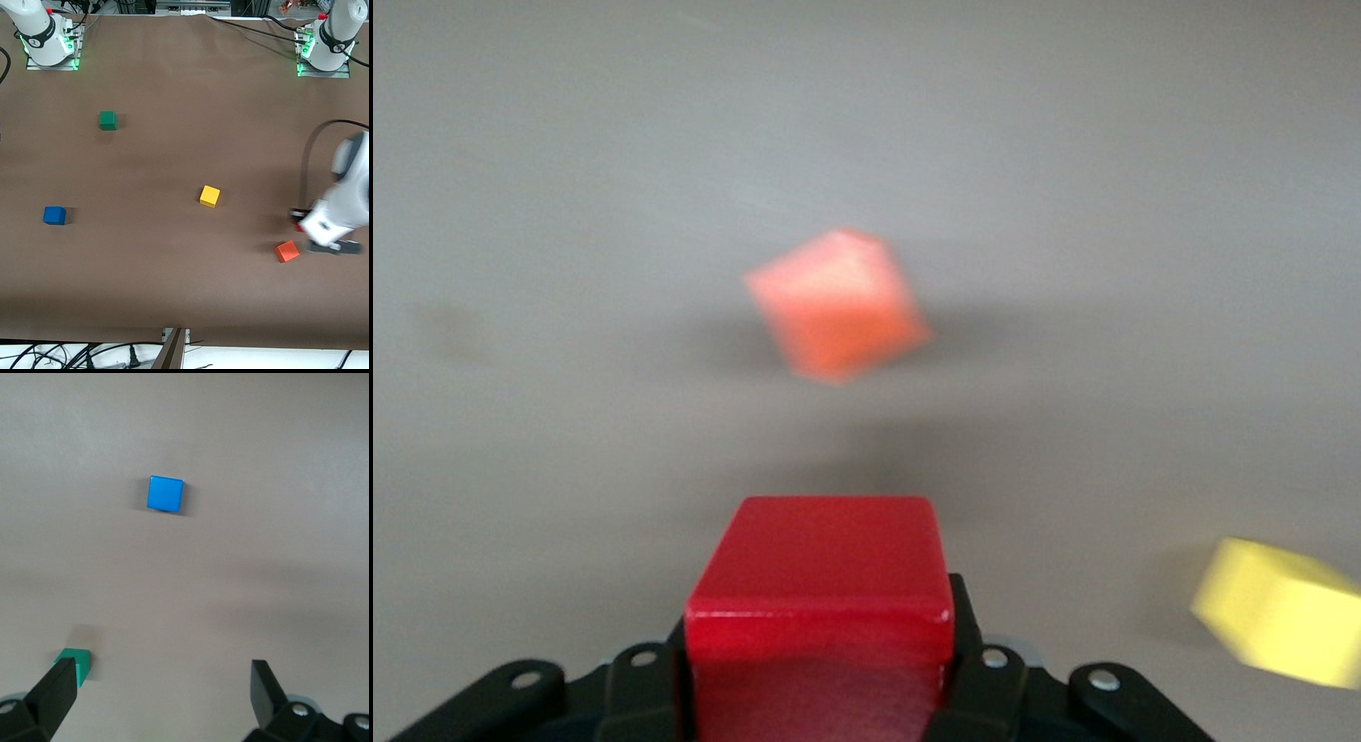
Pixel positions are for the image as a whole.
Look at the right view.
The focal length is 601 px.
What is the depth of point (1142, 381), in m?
0.320
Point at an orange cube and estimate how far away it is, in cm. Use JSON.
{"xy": [835, 304], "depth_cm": 26.0}
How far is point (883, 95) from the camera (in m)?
0.286
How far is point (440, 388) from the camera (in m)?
0.307
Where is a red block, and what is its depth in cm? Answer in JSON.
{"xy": [818, 581], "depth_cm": 12.3}
